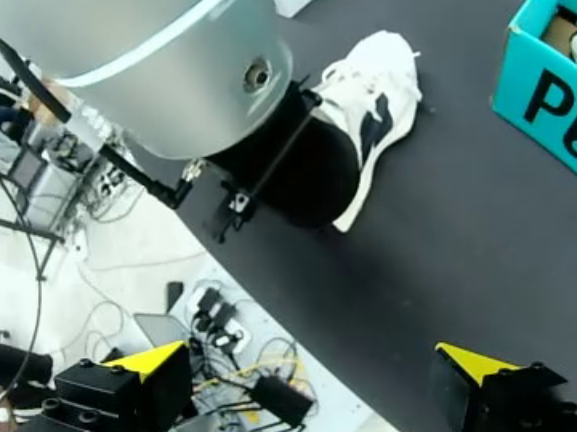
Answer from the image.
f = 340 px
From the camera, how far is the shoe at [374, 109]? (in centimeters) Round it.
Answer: 37 centimeters.
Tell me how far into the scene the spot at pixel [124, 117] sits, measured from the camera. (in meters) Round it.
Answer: 0.12 meters.
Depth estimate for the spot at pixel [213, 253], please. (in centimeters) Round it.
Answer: 48 centimeters.
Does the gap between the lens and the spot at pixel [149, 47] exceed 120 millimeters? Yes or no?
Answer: No.
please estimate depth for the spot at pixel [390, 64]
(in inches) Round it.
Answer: 15 inches.
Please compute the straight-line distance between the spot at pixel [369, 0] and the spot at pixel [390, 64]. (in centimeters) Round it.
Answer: 24 centimeters.
